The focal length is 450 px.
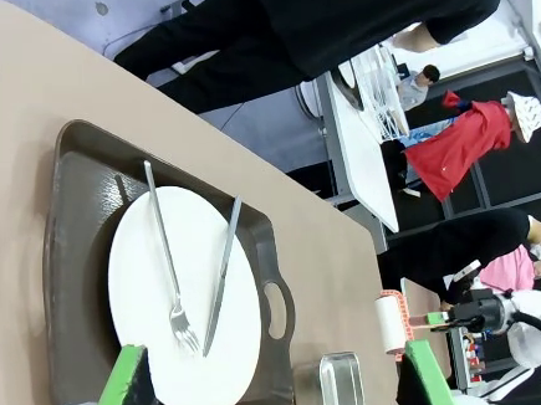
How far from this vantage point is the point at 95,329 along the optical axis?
0.373 m

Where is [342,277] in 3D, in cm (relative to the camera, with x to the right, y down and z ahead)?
(16.0, 16.6, 98.3)

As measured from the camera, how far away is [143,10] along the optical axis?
214.0 cm

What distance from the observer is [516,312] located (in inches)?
32.02

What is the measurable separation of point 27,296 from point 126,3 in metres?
2.062

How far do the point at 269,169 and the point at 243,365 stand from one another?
38.3 centimetres

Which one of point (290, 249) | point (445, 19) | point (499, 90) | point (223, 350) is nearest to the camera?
point (223, 350)

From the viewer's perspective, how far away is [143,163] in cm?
46.0

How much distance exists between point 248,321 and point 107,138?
289mm

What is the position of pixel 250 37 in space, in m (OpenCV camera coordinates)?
(-0.059, -0.492, 1.289)

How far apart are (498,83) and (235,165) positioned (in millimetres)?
4601

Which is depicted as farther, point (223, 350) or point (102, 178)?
point (223, 350)

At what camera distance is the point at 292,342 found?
0.697 meters

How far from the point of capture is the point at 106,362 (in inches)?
14.63

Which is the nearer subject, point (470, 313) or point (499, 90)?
point (470, 313)

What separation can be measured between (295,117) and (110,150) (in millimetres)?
3244

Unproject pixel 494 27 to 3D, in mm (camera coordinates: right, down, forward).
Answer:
(2442, -1948, 4297)

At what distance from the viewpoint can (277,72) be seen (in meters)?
1.293

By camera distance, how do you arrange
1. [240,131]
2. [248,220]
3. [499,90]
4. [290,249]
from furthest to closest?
[499,90] → [240,131] → [290,249] → [248,220]

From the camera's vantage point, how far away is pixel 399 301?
0.798 metres

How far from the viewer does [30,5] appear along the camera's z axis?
1.465 meters

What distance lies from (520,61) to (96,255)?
5.056m

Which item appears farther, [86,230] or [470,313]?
[470,313]
